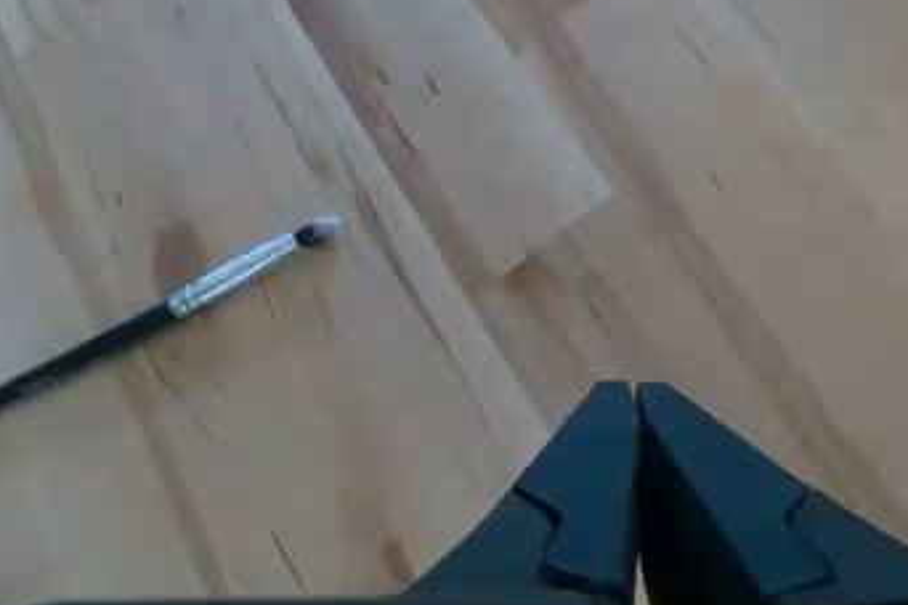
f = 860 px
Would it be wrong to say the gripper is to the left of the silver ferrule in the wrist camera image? yes
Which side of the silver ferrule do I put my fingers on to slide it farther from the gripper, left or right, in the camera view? right
